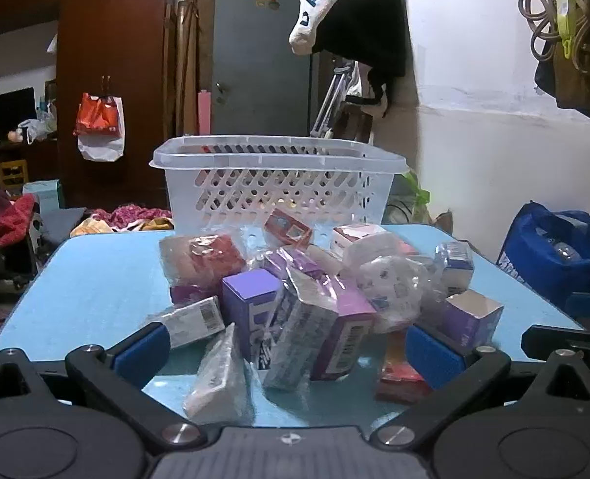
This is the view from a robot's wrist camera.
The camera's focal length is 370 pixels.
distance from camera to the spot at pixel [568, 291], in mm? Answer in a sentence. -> Seen from the camera, the spot at pixel [568, 291] lies at a depth of 569 mm.
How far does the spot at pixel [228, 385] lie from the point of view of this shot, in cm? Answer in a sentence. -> Along the camera's viewing axis, the spot at pixel [228, 385] is 20.0 cm out.
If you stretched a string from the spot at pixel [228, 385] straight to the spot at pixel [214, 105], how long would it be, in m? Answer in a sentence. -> The direct distance between the spot at pixel [228, 385] and the spot at pixel [214, 105] works out to 2.665 m.
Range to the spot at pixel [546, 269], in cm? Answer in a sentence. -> The camera sees the spot at pixel [546, 269] at a depth of 60.0 cm.
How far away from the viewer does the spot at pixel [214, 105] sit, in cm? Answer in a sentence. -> The distance from the camera to the spot at pixel [214, 105] is 256.5 cm.
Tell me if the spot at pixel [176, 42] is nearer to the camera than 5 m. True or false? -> True
